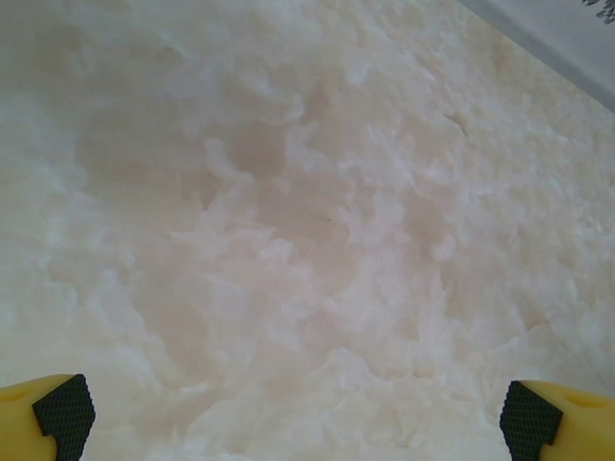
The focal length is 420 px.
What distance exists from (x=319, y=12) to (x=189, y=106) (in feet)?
0.403

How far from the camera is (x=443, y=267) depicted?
12.01 inches

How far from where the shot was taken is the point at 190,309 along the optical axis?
8.32 inches

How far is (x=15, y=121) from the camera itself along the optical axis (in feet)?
0.616

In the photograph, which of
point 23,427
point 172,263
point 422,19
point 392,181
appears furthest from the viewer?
point 422,19

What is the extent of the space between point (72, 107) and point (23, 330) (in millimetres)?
106

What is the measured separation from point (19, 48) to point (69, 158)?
0.182 feet

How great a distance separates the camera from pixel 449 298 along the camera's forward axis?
302 mm

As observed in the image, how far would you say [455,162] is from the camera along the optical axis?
1.085ft

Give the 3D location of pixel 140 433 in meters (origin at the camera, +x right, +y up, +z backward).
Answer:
(-0.078, -0.094, -0.189)

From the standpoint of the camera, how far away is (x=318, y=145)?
10.59 inches

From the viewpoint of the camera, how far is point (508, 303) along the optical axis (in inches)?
13.09

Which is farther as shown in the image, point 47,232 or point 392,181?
point 392,181

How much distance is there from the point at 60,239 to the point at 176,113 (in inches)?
3.48

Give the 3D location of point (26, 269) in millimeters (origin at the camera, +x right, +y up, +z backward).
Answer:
(-123, -17, -179)

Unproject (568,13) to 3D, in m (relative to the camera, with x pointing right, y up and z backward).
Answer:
(0.249, 0.207, -0.415)

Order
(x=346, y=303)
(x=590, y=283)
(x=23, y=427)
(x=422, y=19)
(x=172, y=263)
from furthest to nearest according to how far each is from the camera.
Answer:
(x=590, y=283) → (x=422, y=19) → (x=346, y=303) → (x=172, y=263) → (x=23, y=427)

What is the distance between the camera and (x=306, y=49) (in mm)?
278

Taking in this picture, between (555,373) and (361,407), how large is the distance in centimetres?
19.8

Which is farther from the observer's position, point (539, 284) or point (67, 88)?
point (539, 284)

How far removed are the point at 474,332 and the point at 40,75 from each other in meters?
0.311

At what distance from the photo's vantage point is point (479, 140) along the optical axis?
350 mm

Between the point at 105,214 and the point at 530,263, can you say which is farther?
the point at 530,263
